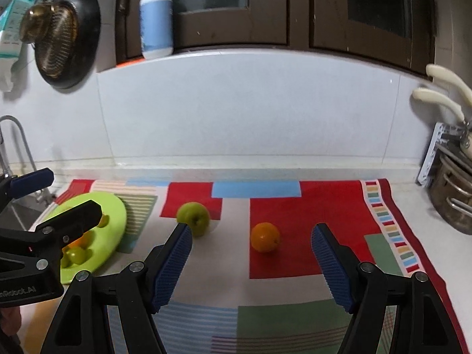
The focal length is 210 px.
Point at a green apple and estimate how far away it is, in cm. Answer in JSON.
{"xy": [194, 214], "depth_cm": 27.0}
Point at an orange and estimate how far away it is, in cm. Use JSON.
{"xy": [264, 234], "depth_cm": 25.2}
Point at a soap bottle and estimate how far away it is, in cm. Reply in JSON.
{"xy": [157, 3], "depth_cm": 23.7}
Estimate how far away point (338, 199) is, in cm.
34.1
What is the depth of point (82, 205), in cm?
9.8
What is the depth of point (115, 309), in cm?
16.4
